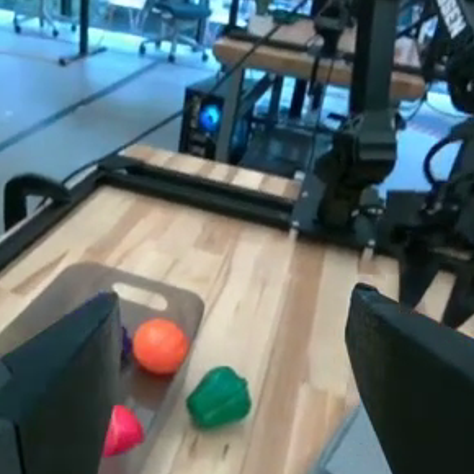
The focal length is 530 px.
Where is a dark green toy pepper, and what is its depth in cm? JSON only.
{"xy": [218, 401], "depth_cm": 44.4}
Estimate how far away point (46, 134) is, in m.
3.285
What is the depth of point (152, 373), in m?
0.504
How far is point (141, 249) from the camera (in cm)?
70.3
